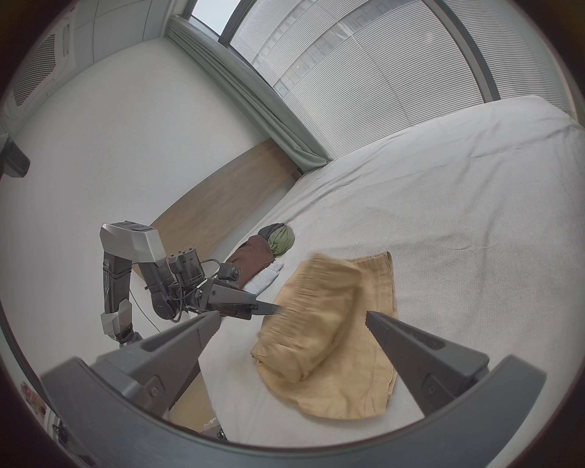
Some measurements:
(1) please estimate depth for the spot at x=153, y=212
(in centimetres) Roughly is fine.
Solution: Somewhere near 79 centimetres.
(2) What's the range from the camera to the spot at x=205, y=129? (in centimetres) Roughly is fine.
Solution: The spot at x=205, y=129 sits about 101 centimetres away.
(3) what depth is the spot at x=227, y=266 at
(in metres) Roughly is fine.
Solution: The spot at x=227, y=266 sits about 0.27 metres away.
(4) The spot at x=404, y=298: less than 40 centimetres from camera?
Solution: Yep
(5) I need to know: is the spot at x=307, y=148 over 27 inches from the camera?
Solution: Yep
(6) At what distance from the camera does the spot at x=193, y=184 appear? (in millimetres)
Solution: Close to 955 millimetres.
